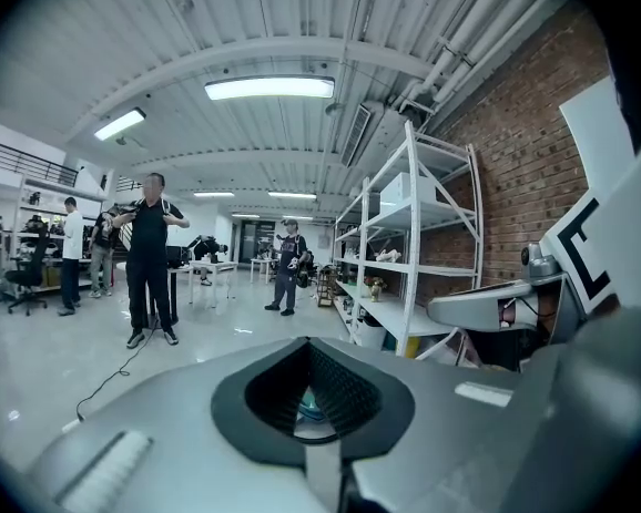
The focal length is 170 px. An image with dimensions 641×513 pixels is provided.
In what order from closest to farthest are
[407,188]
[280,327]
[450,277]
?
[407,188], [450,277], [280,327]

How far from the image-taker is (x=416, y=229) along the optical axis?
88.5 cm

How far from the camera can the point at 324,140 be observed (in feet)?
7.923

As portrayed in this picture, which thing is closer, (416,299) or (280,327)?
(416,299)

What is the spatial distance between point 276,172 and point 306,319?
3239mm

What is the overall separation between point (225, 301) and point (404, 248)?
10.213 feet

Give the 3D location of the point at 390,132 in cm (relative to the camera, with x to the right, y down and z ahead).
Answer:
(85.7, -146.7, 166.1)

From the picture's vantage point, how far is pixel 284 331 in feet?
6.666

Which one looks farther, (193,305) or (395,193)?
(193,305)

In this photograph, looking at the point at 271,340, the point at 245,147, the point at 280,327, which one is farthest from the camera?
the point at 245,147

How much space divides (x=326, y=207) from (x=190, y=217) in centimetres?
451.1

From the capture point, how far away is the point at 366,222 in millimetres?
1818

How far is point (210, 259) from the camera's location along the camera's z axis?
257.1 centimetres

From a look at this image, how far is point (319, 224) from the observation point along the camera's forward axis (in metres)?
5.637

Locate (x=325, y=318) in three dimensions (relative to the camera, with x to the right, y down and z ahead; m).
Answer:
(0.091, 1.035, 2.689)

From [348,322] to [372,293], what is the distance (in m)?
0.695

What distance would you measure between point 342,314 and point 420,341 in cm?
128.5

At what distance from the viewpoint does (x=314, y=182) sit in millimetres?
4112

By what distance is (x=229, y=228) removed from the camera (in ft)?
15.832

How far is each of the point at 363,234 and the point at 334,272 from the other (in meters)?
1.757

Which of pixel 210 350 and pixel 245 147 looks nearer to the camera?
pixel 210 350

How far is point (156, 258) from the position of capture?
43.91 inches

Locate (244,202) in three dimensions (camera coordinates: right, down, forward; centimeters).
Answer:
(-233.5, -170.2, 473.8)
